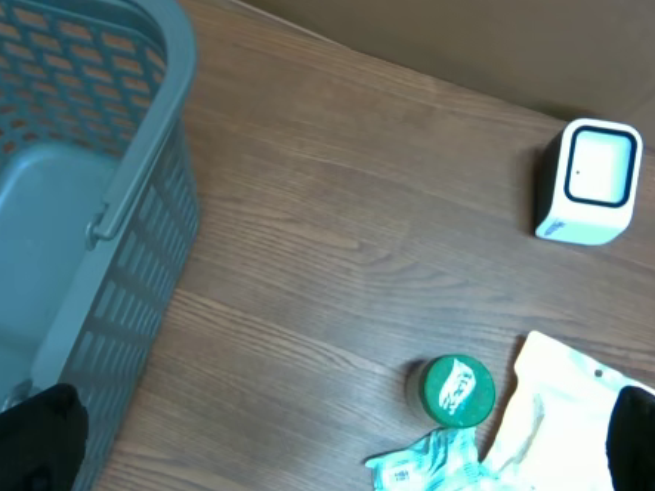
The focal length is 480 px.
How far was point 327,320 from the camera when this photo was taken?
1.746 feet

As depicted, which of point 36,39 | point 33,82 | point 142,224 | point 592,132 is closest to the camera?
point 142,224

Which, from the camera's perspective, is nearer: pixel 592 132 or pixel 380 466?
pixel 380 466

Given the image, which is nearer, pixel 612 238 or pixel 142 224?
pixel 142 224

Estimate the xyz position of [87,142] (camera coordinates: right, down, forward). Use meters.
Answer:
(-0.268, -0.115, 0.535)

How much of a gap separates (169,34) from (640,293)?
56.6 centimetres

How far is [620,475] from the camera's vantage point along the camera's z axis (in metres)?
0.089

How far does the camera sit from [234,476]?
481 mm

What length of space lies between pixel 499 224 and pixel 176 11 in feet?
1.396

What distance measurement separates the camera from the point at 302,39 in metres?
0.647

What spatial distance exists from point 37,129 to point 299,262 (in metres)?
0.326

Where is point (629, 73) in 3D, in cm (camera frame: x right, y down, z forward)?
(33.7, -19.2, 53.1)

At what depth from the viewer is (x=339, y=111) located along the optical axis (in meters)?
0.614

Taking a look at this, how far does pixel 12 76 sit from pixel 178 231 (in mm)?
207

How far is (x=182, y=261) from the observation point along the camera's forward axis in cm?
50.4

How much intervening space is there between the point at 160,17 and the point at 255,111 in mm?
309

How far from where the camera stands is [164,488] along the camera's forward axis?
0.475m

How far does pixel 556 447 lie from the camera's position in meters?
0.478

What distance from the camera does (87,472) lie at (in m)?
0.418

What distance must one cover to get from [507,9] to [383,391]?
0.433m

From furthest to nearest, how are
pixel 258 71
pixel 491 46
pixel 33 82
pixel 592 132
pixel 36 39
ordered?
1. pixel 258 71
2. pixel 491 46
3. pixel 592 132
4. pixel 33 82
5. pixel 36 39

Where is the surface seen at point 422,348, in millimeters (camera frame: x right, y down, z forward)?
(104, 113, 527)

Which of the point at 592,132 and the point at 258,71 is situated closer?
the point at 592,132
